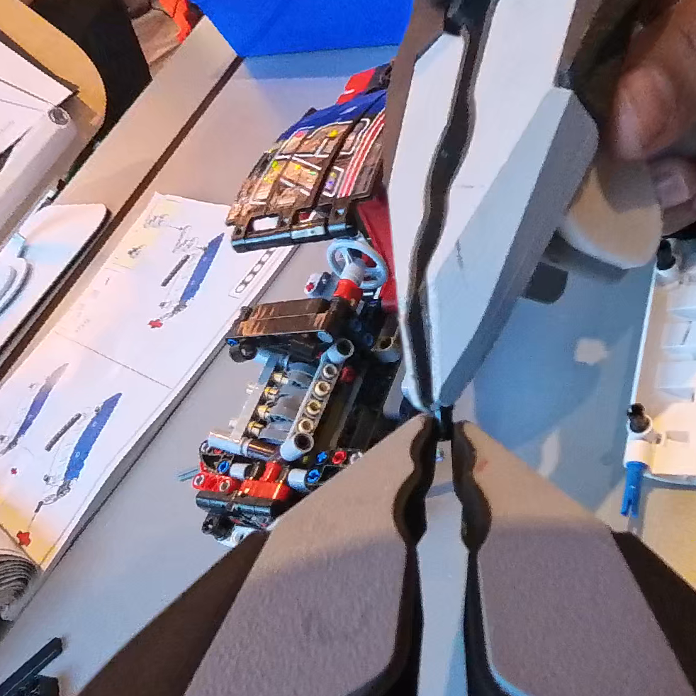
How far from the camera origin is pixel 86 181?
67.0cm

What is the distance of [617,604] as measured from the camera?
70 millimetres

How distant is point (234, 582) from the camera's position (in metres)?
0.084

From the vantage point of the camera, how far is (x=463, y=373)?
0.125 m

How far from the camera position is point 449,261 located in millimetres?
124

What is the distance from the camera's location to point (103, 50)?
212.8cm

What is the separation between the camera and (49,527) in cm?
31.8

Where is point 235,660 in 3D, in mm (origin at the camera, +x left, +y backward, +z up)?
(14, -70, -41)

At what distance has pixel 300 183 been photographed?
0.794ft

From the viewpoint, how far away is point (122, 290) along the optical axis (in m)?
0.455
